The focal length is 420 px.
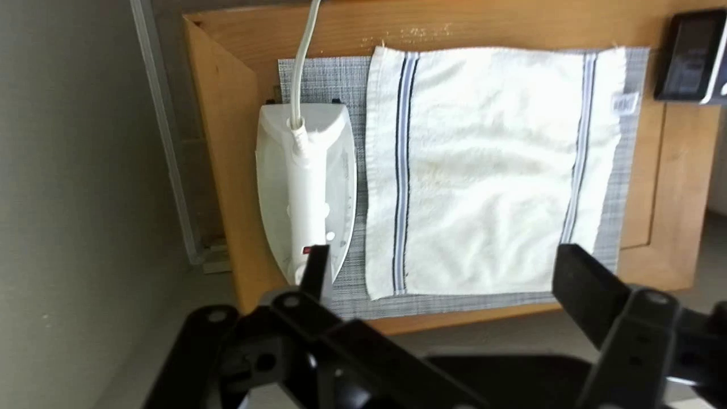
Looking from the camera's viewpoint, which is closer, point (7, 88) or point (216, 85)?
point (216, 85)

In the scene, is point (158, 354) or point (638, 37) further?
point (158, 354)

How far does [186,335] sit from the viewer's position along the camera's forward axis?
3.95 inches

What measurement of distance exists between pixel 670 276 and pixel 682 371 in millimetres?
611

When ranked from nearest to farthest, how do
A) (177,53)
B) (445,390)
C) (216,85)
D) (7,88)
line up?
(445,390) → (216,85) → (7,88) → (177,53)

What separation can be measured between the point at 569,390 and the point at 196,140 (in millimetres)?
1130

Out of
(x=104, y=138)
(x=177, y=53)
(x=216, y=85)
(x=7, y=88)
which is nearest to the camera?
(x=216, y=85)

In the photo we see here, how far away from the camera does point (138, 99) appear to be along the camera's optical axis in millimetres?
869

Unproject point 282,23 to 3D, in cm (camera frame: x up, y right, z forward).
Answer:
(20.0, -9.1, 45.3)

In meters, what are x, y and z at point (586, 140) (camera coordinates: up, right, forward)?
(0.084, 0.276, 0.522)

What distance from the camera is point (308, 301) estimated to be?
0.378 feet

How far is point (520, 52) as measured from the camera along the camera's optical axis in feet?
1.580

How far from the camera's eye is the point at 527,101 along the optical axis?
499mm

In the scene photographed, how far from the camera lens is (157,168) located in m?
0.921

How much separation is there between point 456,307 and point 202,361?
0.519 m

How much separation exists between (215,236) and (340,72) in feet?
2.667

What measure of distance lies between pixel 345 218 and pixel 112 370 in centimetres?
50.0

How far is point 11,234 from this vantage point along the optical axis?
493mm

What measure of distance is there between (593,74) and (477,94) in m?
0.145

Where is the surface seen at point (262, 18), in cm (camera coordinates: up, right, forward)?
(20.4, -11.2, 45.0)

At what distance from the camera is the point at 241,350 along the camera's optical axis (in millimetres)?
108

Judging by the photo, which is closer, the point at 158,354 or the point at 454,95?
the point at 454,95

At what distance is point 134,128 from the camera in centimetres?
83.6
